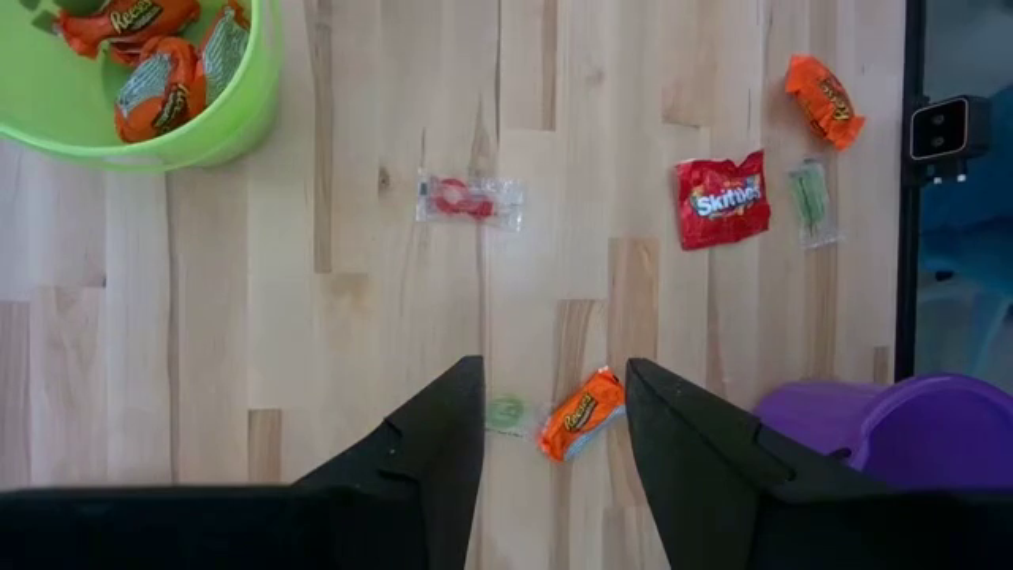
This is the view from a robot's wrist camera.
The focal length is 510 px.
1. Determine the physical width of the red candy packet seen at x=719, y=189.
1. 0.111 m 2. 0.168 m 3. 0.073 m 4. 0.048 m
3
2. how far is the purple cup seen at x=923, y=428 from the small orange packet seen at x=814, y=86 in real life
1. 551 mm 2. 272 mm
2
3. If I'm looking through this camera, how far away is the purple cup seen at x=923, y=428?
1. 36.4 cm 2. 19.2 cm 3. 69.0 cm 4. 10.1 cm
1
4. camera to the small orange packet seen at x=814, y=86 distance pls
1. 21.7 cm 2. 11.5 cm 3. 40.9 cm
3
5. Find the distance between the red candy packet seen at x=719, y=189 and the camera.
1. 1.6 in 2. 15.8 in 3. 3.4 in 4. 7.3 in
2
